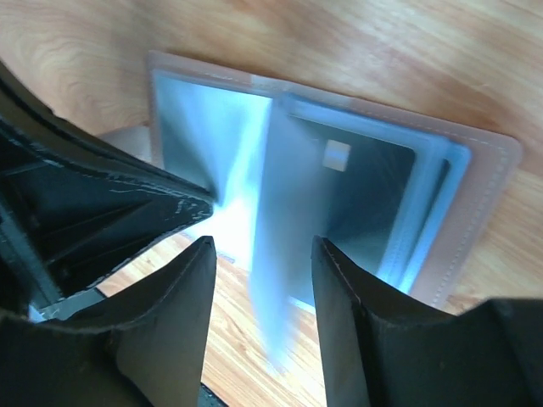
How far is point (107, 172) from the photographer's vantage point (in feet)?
0.446

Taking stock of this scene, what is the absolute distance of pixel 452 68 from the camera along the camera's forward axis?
0.119m

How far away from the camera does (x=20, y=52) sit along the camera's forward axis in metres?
0.229

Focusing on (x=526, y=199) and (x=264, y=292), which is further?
(x=264, y=292)

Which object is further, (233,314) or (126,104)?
(233,314)

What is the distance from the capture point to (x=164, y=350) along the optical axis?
0.076 meters

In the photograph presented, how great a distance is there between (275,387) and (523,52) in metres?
0.223

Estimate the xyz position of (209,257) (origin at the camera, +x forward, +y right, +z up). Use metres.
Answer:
(0.134, -0.023, -0.020)

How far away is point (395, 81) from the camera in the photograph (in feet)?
0.423

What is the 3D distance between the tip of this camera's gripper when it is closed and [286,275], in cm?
5.1

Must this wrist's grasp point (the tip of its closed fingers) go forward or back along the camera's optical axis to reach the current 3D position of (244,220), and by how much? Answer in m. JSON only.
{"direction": "forward", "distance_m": 0.042}

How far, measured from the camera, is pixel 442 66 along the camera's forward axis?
0.394 feet

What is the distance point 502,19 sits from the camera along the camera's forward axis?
10.8cm

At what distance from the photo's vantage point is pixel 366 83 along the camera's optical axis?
134 mm

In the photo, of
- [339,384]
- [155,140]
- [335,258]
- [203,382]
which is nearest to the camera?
[339,384]

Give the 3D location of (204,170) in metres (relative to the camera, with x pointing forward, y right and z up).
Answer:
(0.191, -0.035, 0.018)

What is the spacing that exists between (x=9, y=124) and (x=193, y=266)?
2.68 inches

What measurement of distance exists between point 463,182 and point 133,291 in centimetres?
11.5

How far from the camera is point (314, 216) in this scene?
6.64 inches

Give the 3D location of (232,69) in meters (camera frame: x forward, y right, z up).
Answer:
(0.159, -0.017, 0.059)

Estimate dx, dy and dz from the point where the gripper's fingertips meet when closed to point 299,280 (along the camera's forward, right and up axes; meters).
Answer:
(0.041, 0.024, -0.023)

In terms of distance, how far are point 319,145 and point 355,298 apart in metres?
0.083

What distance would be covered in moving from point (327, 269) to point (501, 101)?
0.254 feet

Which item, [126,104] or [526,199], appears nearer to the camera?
[526,199]

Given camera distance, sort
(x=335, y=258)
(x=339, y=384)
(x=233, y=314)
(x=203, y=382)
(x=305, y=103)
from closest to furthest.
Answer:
(x=339, y=384), (x=335, y=258), (x=305, y=103), (x=233, y=314), (x=203, y=382)

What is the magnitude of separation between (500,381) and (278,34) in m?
0.137

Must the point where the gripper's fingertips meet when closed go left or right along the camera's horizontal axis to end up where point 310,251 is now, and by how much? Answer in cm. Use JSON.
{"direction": "right", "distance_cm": 2.9}
